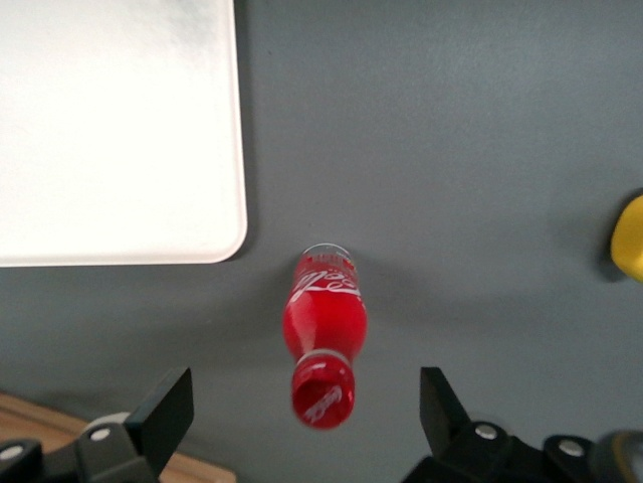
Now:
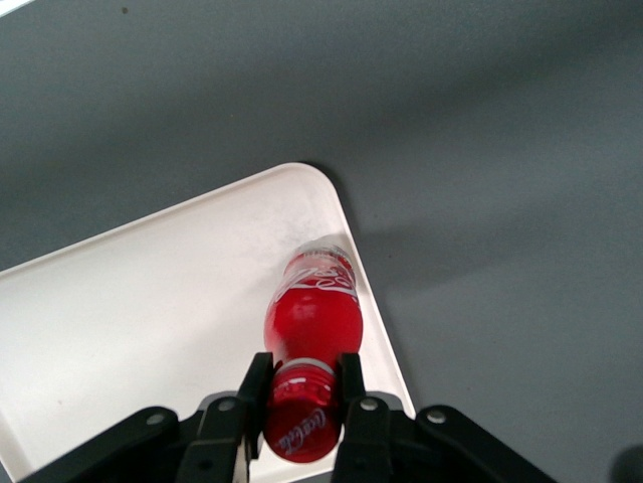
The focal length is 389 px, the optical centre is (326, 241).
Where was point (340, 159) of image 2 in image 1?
out of view
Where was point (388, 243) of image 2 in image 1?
[271, 35]
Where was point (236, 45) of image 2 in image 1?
out of view
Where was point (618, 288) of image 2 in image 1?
[478, 164]
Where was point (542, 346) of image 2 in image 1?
[391, 201]
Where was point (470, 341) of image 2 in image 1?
[324, 172]
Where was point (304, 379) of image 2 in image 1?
moved
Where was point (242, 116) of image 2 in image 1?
out of view
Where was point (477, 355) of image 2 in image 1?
[327, 190]
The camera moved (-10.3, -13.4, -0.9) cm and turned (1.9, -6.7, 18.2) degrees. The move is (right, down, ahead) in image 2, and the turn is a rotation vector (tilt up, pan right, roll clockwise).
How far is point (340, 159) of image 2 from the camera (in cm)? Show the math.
In image 1: out of view, so can't triangulate
Depth ≈ 30.4 cm
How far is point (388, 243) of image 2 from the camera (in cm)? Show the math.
In image 1: (271, 35)
Lens distortion: small
With the camera's turn undone = (271, 35) rotated by (-1.9, 6.7, -18.2) degrees = (259, 74)
Parallax in y = 74 - 243 = -169 px
Pixels from centre = 74 - 241 = -167 px
Depth = (focal length · move down - pixels from centre · move ahead) / parallax = (389 · (-13.4) - (-167) · (-0.9)) / (-169) = (-5212.6 - 150.3) / (-169) = -5362.9 / (-169) = 31.7 cm
